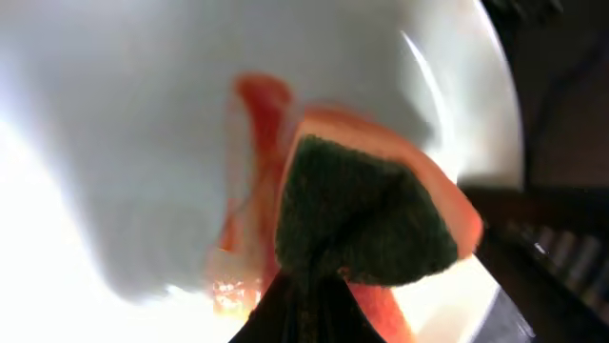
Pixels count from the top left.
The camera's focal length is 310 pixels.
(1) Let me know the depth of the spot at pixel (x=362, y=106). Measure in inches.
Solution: 3.8
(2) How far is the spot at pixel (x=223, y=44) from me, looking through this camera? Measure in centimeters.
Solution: 8.3
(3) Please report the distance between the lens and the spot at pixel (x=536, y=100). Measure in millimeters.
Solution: 119
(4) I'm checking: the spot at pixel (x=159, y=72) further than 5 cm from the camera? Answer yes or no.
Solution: Yes.
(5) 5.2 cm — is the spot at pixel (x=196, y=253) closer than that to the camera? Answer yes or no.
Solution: No.
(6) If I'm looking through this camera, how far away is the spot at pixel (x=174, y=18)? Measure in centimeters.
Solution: 7.8
